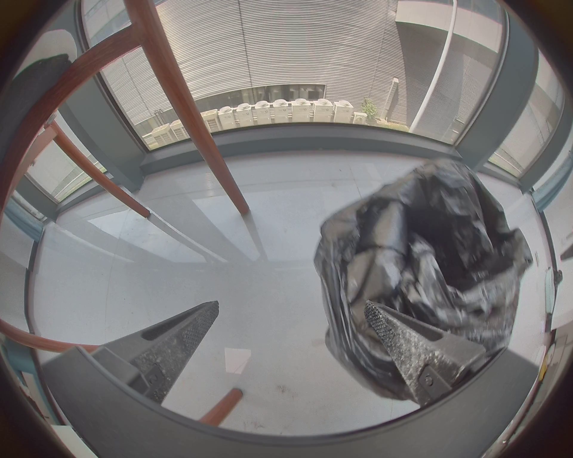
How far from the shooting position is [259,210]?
1.280ft

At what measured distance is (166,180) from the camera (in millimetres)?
462

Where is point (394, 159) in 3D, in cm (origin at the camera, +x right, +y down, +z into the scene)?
(39.7, -25.8, 47.3)

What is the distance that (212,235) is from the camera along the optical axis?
0.36m

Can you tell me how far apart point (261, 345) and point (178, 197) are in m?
0.47

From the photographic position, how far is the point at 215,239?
1.175 feet

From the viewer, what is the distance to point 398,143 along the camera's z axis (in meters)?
0.44

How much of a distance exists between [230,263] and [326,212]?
26.0cm

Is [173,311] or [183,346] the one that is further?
[173,311]

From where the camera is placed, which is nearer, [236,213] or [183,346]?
[183,346]

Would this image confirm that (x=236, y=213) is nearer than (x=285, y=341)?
No

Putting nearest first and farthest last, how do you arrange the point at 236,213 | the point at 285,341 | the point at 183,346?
1. the point at 183,346
2. the point at 285,341
3. the point at 236,213

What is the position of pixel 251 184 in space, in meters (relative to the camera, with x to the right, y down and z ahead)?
(-0.100, -0.128, 0.429)

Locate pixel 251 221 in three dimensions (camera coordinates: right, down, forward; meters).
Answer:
(-0.086, -0.019, 0.377)

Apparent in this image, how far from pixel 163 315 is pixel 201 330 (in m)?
0.35

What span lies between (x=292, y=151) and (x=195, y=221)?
1.208 feet

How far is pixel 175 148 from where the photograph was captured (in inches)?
17.96

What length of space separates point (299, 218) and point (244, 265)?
0.17 meters

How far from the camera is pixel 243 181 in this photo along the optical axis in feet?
1.43

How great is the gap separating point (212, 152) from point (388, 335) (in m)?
0.28

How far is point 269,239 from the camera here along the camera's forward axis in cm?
35.5

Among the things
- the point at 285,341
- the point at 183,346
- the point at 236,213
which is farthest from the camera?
the point at 236,213

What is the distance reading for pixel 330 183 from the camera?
0.42m
